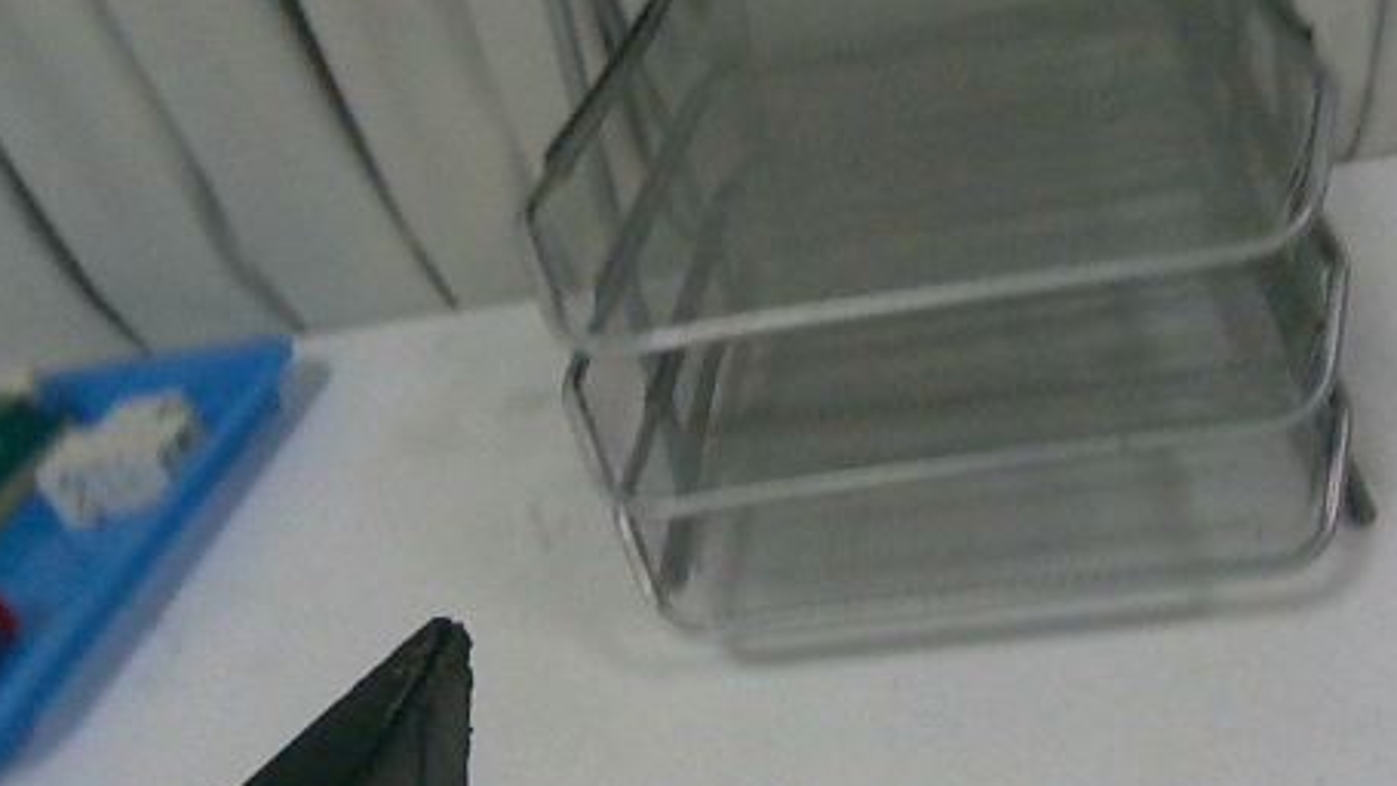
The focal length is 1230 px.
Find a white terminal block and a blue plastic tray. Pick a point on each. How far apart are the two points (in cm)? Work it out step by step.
White terminal block: at (105, 471), depth ≈ 64.6 cm
Blue plastic tray: at (66, 581), depth ≈ 61.5 cm
Gap in the image plane ≈ 5.3 cm
Depth gap = 64.6 − 61.5 = 3.1 cm
Straight-line distance = √(gap in the image plane² + depth gap²) = √(5.3² + 3.1²) = 6.1 cm
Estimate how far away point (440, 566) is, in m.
0.56
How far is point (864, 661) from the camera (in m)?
0.46
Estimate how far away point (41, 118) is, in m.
0.69
